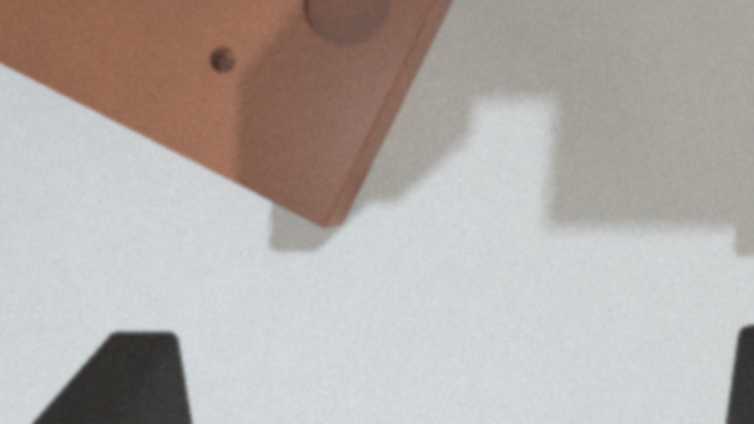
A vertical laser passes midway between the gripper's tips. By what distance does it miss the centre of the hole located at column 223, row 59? approx. 62 mm
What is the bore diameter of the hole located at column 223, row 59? approx. 4 mm
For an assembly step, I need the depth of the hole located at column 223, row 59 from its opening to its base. approx. 5 mm
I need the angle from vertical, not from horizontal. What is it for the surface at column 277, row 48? approx. 90 deg
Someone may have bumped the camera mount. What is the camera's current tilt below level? approx. 82 deg
